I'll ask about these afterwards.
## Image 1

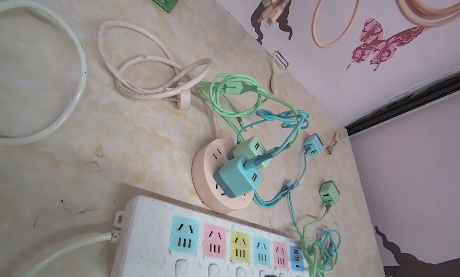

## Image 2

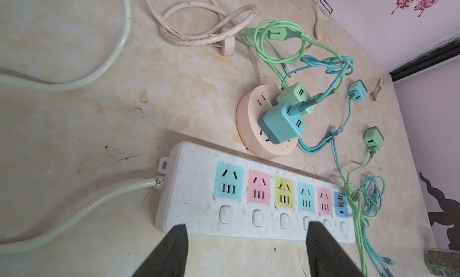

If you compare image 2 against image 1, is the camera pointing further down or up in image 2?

down

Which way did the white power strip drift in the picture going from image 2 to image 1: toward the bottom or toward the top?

toward the bottom

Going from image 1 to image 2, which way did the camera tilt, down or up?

down

